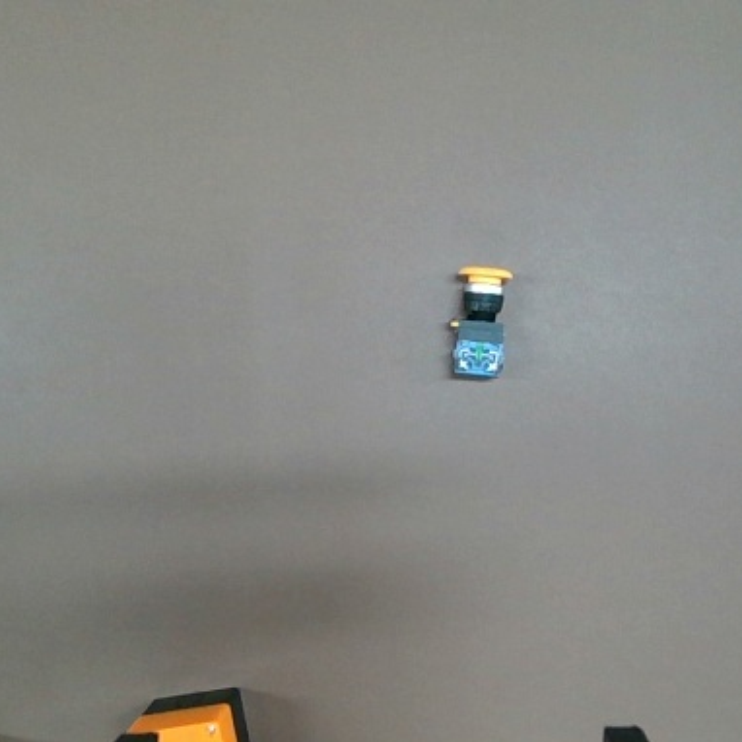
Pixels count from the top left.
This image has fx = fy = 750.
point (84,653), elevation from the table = 0.0 centimetres.
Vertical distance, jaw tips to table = 41.2 centimetres.
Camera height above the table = 56.6 centimetres.
